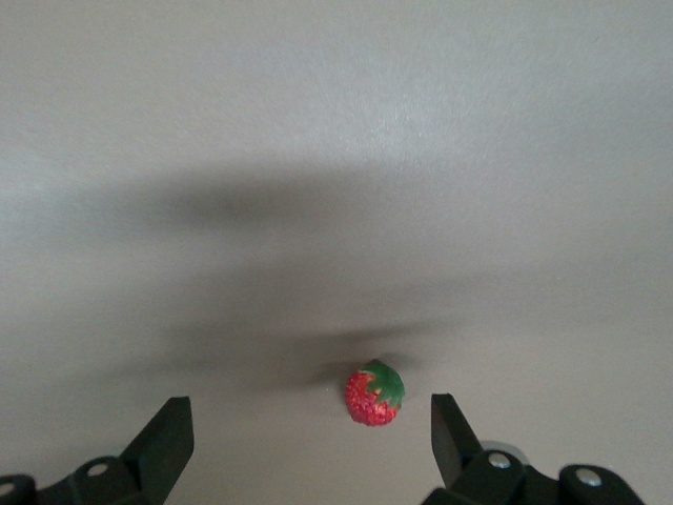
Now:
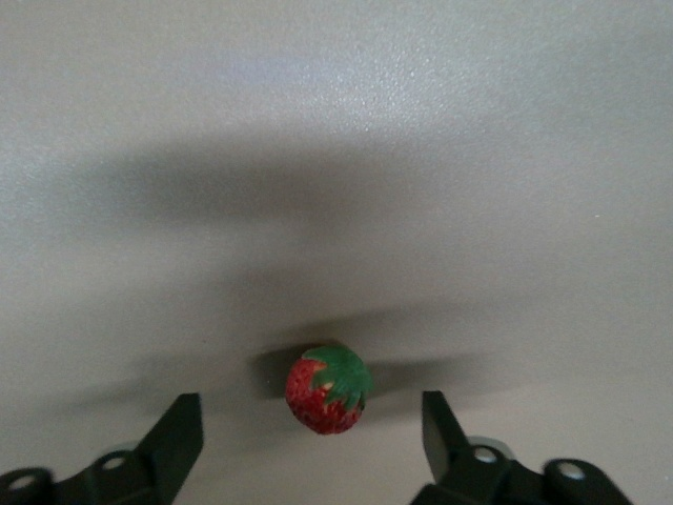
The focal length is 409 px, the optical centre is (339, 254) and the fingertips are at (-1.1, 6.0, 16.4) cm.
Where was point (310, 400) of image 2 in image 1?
[365, 401]
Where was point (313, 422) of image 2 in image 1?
[366, 417]
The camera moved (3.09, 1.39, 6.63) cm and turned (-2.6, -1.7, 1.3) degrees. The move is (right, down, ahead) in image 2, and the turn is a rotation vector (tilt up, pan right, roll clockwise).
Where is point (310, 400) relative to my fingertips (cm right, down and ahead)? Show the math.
In image 1: (365, 401)
Lens distortion: small
With the camera's turn undone = (365, 401) rotated by (2.6, 1.7, -1.3) degrees = (380, 380)
Disparity in x = 380 - 310 = 70 px
Pixels from centre = 380 - 339 = 41 px
Depth = (focal length * move right - pixels from centre * move ahead) / disparity = (409 * 3.09 - 41 * 6.63) / 70 = (1263.81 - 271.83) / 70 = 991.98 / 70 = 14.2 cm
Right of the camera = (x - centre x) * depth / focal length = (310 - 339) * 14.2 / 409 = -1.0 cm
Down from the camera = (y - centre y) * depth / focal length = (400 - 254) * 14.2 / 409 = 5.1 cm
From the fingertips = (right, down, depth) - fingertips = (-1.0, 5.1, 14.2) - (-1.1, 6.0, 16.4) = (0.1, -0.9, -2.2) cm
Is that point where the fingertips would close? maybe
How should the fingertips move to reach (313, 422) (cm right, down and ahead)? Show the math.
In image 1: (366, 417)
Lens distortion: small
With the camera's turn undone = (366, 417) rotated by (2.6, 1.7, -1.3) degrees = (381, 395)
Disparity in x = 381 - 313 = 68 px
Pixels from centre = 381 - 339 = 42 px
Depth = (focal length * move right - pixels from centre * move ahead) / disparity = (409 * 3.09 - 42 * 6.63) / 68 = (1263.81 - 278.46) / 68 = 985.35 / 68 = 14.5 cm
Right of the camera = (x - centre x) * depth / focal length = (313 - 339) * 14.5 / 409 = -0.9 cm
Down from the camera = (y - centre y) * depth / focal length = (422 - 254) * 14.5 / 409 = 6.0 cm
From the fingertips = (right, down, depth) - fingertips = (-0.9, 6.0, 14.5) - (-1.1, 6.0, 16.4) = (0.2, 0.0, -1.9) cm
Is that point where the fingertips would close? yes
